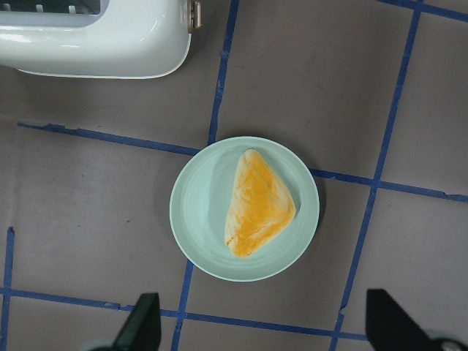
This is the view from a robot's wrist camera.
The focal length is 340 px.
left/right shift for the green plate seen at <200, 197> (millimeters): 61 left
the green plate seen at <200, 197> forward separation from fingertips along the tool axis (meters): 0.296
